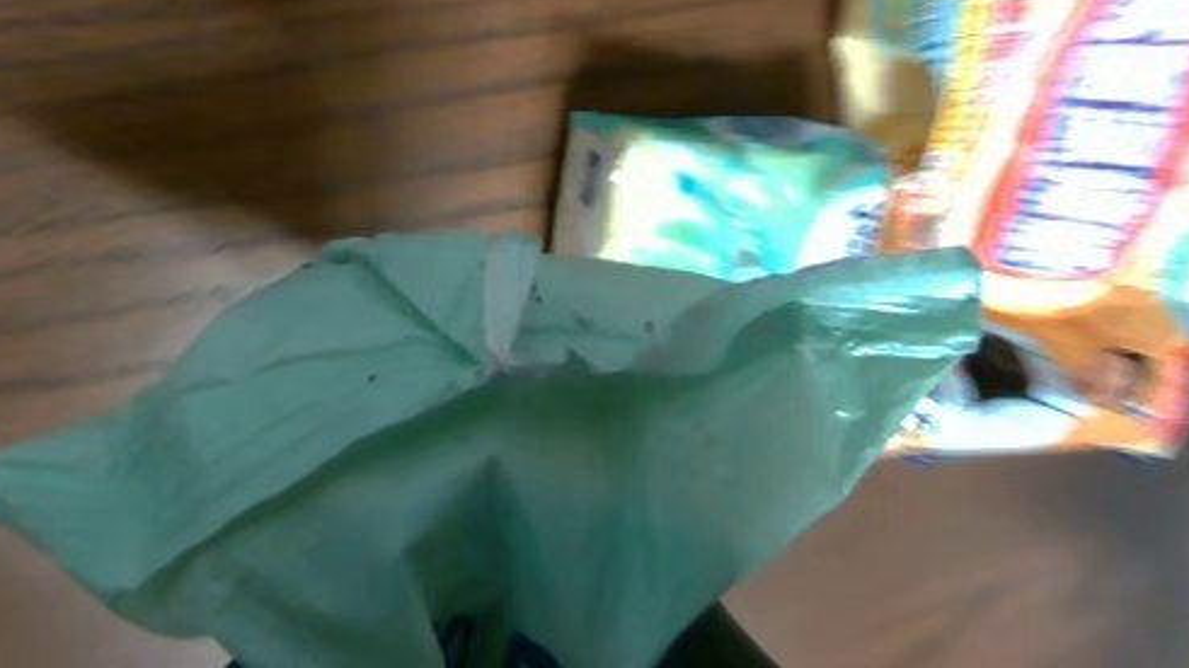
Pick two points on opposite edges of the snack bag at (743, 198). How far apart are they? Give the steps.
Actual size ≈ 7.2 cm
Opposite edges: (559, 192), (883, 203)
Size in the image = √((883 - 559)² + (203 - 192)²) = 324 px
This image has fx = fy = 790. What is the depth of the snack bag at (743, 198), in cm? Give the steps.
Distance from the camera = focal length · actual size / size in the image = 790 · 7.2 / 324 = 17.6 cm
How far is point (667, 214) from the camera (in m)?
0.166
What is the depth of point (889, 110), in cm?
18.4
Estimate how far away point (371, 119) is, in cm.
16.8
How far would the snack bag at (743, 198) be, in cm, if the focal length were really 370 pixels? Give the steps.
Distance from the camera = focal length · actual size / size in the image = 370 · 7.2 / 324 = 8.2 cm
